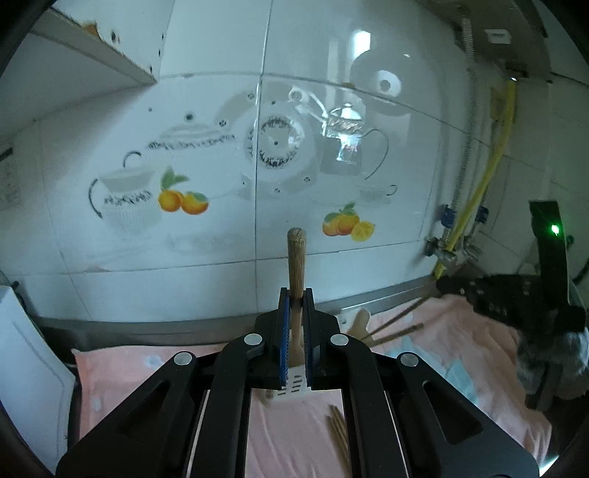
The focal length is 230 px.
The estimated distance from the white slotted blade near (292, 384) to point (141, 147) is 0.375 m.
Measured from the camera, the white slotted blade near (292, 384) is 0.283 m away.
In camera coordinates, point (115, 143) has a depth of 0.190 m.
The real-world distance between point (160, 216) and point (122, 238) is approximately 0.071 m.
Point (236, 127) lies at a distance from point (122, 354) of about 0.410 m.
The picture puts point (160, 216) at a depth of 0.252 m.
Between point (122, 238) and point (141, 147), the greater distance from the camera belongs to point (122, 238).
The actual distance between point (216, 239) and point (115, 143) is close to 0.190 m.
